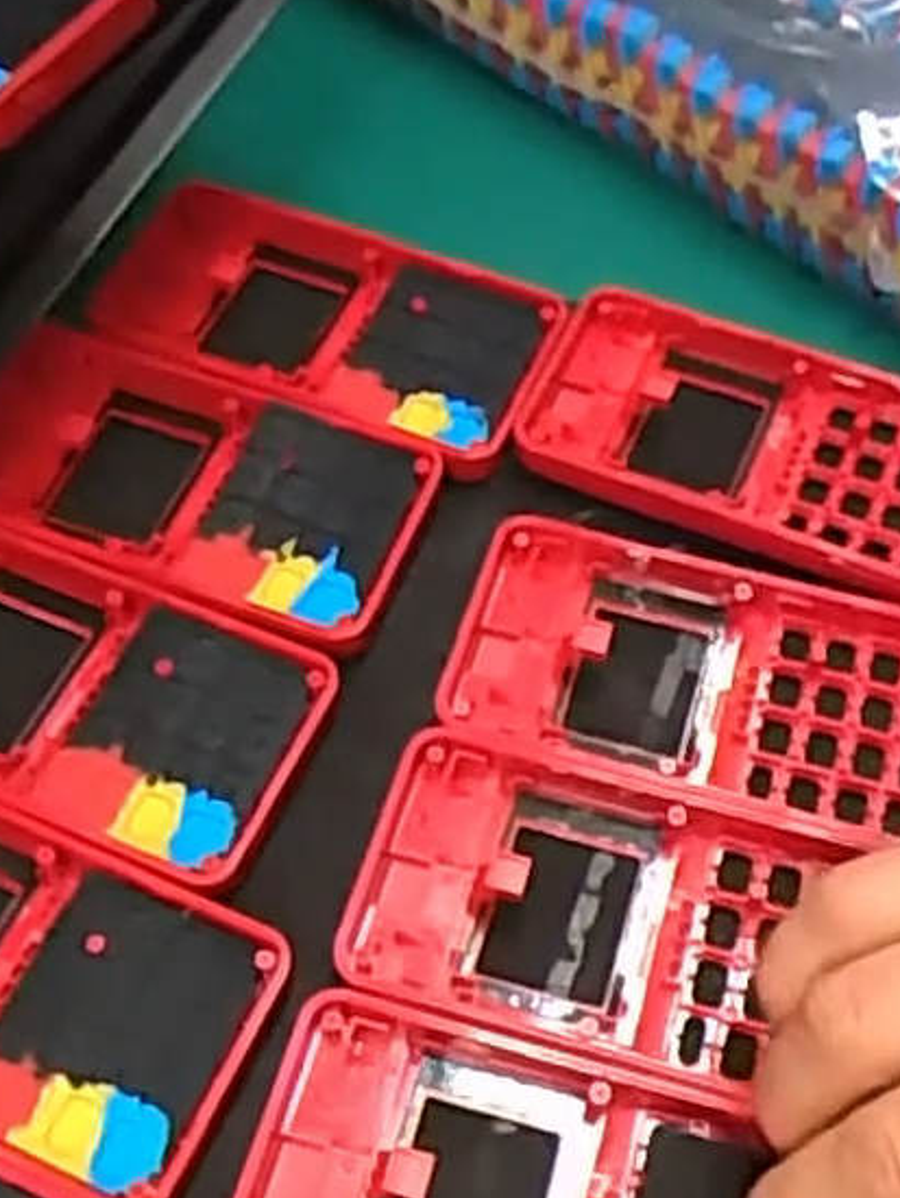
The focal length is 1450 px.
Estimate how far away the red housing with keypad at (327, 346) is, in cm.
39.8
